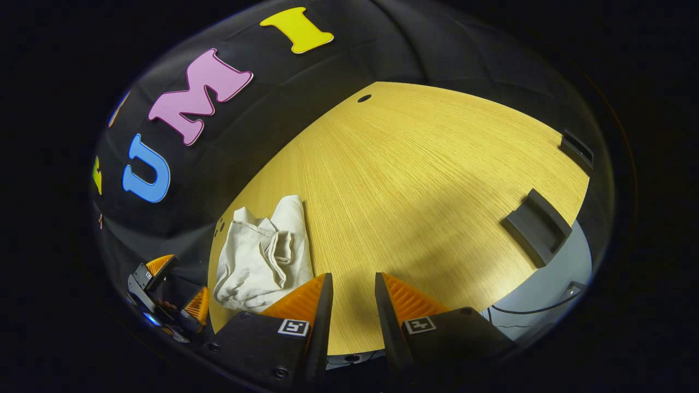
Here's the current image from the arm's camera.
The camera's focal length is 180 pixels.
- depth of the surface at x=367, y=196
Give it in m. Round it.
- roughly 0.28 m
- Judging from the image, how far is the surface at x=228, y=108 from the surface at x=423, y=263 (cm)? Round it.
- roughly 73 cm
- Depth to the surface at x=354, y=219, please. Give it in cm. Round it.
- roughly 27 cm
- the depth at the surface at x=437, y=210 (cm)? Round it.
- roughly 19 cm
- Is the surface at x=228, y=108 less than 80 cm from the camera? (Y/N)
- Y
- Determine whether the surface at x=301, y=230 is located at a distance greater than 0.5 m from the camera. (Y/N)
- N
